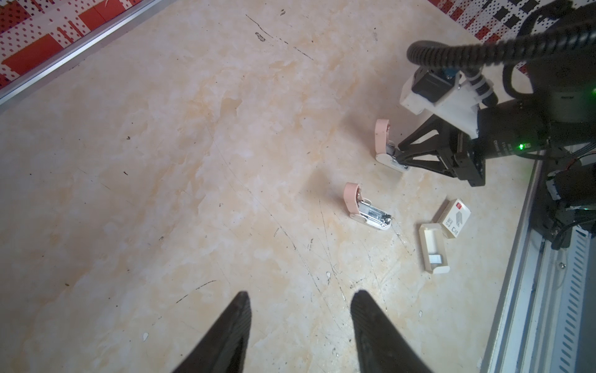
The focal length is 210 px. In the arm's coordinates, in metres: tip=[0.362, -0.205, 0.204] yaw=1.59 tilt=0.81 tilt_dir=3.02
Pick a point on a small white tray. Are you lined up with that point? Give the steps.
Small white tray: at (432, 238)
Where the gripper would land, going straight down: (278, 277)
Gap right in the image ≈ 0.235 m
Gap up in the image ≈ 0.049 m
Image right, in the arm's axes = (cos(yaw), sin(yaw)) = (cos(1.59), sin(1.59)) = (-0.019, 1.000)
Image up, in the arm's axes = (-sin(yaw), cos(yaw)) = (-1.000, -0.019)
Move = gap right × image right + gap up × image up = 0.235 × (-0.019, 1.000) + 0.049 × (-1.000, -0.019) = (-0.053, 0.234) m
New position = tip + move = (0.362, -0.205) + (-0.053, 0.234) = (0.309, 0.029) m
Length of the move = √((-0.053)² + 0.234²) = 0.240 m
Lined up (within 0.02 m)? 0.240 ≥ 0.02, so no
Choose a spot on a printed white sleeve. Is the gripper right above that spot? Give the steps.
Printed white sleeve: at (455, 218)
Where the gripper would land, going straight down: (278, 277)
Gap right in the image ≈ 0.276 m
Gap up in the image ≈ 0.079 m
Image right, in the arm's axes = (cos(yaw), sin(yaw)) = (cos(1.59), sin(1.59)) = (-0.019, 1.000)
Image up, in the arm's axes = (-sin(yaw), cos(yaw)) = (-1.000, -0.019)
Move = gap right × image right + gap up × image up = 0.276 × (-0.019, 1.000) + 0.079 × (-1.000, -0.019) = (-0.084, 0.274) m
New position = tip + move = (0.362, -0.205) + (-0.084, 0.274) = (0.278, 0.069) m
Length of the move = √((-0.084)² + 0.274²) = 0.287 m
Lined up (within 0.02 m)? 0.287 ≥ 0.02, so no
